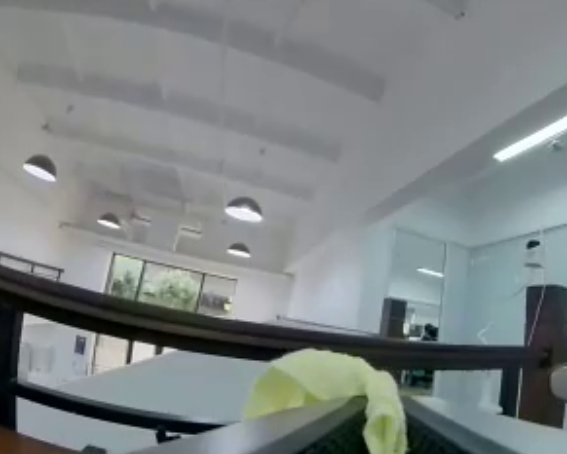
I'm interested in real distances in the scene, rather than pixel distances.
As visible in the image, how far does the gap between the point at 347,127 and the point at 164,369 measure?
361.1 cm

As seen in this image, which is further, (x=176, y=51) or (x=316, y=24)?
(x=176, y=51)

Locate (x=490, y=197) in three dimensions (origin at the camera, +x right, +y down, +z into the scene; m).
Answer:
(2.896, -0.484, 3.516)

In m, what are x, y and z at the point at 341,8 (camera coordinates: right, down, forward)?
(0.425, -2.156, 2.564)

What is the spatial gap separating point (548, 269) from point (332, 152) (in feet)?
11.725

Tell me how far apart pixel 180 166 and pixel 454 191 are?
15.505ft

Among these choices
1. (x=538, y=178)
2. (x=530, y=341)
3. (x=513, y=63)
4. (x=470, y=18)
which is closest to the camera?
(x=530, y=341)

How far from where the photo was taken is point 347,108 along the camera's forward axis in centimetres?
374.8

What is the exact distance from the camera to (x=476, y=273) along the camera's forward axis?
11.720 ft

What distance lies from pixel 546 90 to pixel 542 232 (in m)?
2.543

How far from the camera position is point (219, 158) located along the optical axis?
18.049 ft

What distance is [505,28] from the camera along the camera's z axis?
1.395m

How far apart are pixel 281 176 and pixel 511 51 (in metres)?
4.489

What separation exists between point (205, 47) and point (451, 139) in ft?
10.002

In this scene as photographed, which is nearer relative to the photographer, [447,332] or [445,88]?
[445,88]

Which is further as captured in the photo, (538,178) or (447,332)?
(447,332)

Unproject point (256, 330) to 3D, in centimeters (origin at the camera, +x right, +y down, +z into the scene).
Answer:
(-6.5, 21.9, 63.3)

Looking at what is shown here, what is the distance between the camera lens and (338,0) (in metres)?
2.496

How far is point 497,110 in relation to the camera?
1350mm

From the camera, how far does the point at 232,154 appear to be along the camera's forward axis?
5.273m

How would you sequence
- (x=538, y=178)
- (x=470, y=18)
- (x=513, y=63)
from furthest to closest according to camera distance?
(x=538, y=178), (x=470, y=18), (x=513, y=63)

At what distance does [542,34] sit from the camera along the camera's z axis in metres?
1.066

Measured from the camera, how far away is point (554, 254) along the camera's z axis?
238.4cm
